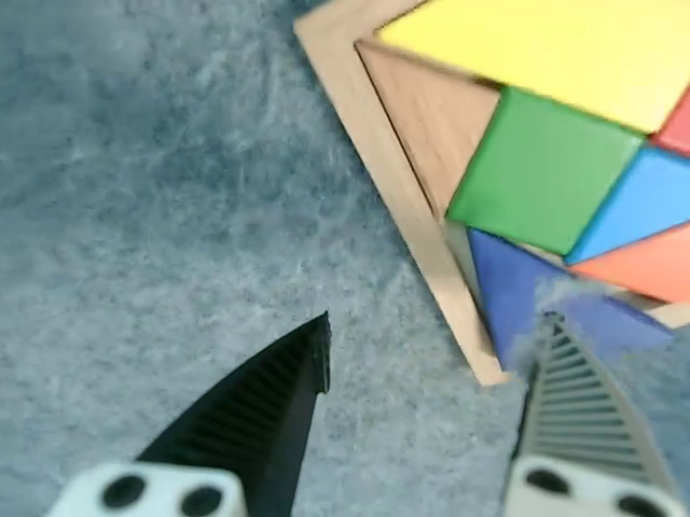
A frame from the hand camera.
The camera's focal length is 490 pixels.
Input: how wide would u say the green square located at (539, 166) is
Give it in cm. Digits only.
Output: 3.4
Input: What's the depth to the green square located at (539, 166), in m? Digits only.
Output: 0.118
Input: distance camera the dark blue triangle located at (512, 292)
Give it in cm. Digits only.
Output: 13.1
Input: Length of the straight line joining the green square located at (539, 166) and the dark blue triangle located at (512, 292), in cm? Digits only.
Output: 3.4
